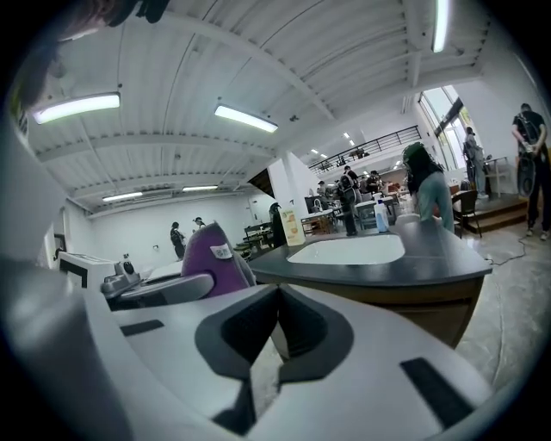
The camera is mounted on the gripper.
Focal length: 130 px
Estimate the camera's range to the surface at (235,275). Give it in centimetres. 14 centimeters.
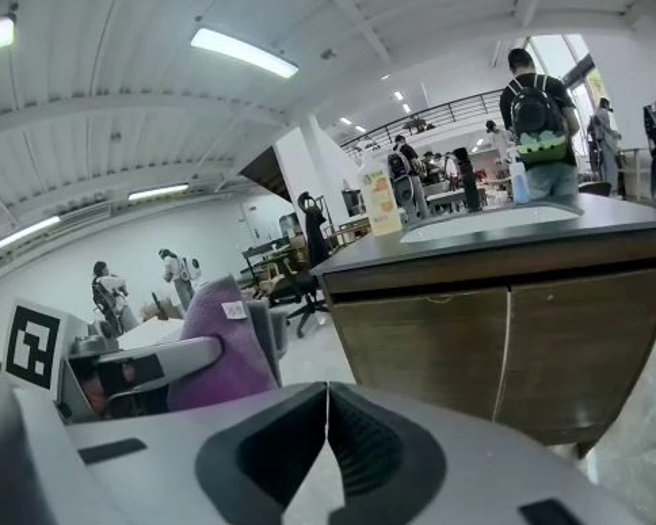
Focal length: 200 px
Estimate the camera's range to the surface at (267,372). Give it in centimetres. 17 centimeters.
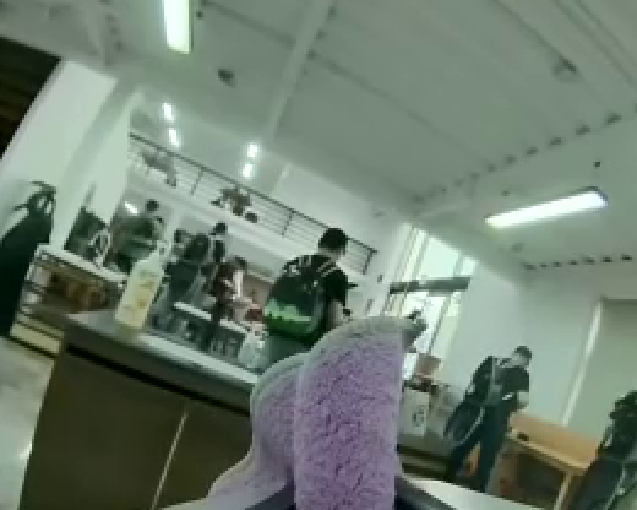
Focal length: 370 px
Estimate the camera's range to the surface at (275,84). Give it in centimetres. 328 centimeters.
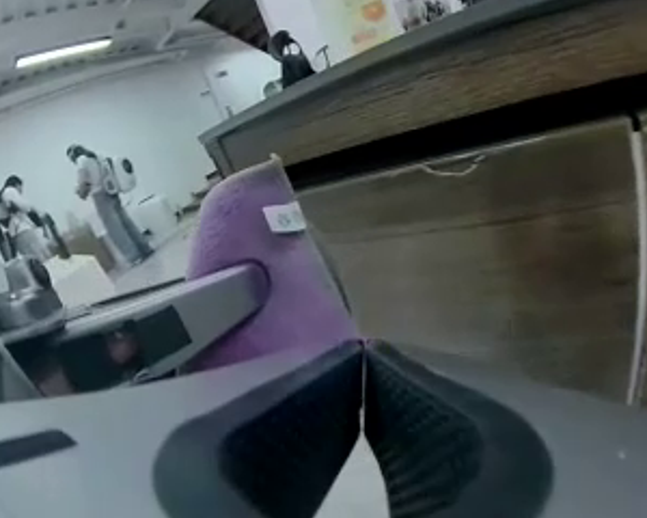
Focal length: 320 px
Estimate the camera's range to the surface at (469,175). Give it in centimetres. 22 centimeters.
